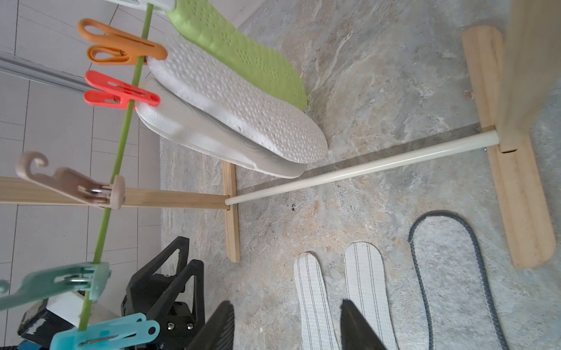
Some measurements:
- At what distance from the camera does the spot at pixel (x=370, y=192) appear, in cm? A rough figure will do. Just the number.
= 31
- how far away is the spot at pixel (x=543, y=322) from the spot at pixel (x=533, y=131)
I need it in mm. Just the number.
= 162
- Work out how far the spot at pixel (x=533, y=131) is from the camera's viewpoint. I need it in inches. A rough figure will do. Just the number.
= 9
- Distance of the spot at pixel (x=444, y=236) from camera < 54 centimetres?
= Yes.
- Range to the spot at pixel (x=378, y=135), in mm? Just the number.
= 309
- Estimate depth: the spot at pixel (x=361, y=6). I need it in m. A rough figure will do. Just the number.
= 0.34
